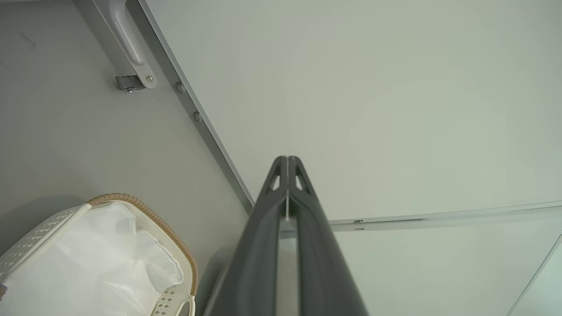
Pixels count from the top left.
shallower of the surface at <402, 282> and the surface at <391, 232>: The surface at <391, 232>.
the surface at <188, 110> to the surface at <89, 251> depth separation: 38.1 cm.
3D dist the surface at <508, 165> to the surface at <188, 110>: 98.7 cm.
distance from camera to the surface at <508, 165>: 56.7 cm.
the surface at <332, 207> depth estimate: 81.9 cm.
